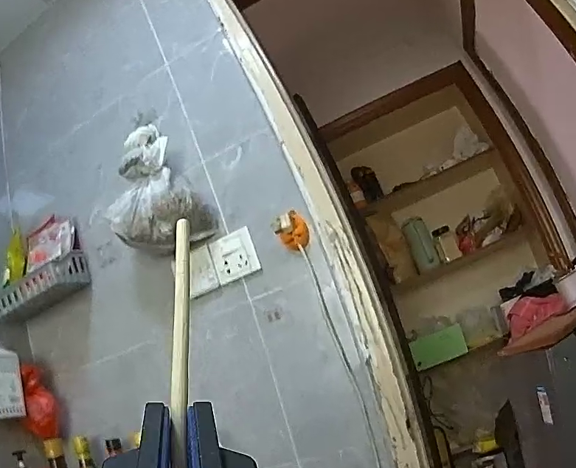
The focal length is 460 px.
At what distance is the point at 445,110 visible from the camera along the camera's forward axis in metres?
2.165

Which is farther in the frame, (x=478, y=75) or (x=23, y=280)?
(x=478, y=75)

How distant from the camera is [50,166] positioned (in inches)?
41.85

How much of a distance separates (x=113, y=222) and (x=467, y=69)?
189.8 centimetres

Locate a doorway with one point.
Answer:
[470,263]

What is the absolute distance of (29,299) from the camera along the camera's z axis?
0.850 meters

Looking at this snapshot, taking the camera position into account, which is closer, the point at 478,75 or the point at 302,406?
the point at 302,406

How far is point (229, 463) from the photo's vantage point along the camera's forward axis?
0.306 ft

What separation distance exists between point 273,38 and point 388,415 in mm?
1645

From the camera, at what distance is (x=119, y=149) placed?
3.244ft

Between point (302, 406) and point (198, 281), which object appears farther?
point (198, 281)

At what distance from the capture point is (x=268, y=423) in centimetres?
74.3

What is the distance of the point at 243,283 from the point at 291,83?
1595mm

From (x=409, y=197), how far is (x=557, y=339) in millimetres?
1209

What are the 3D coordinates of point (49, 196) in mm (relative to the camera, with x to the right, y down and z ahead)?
(-596, -109, 1041)

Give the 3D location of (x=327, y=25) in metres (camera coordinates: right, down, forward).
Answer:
(0.221, -0.934, 1.902)

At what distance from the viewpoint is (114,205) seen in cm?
84.0

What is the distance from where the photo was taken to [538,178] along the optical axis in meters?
1.779
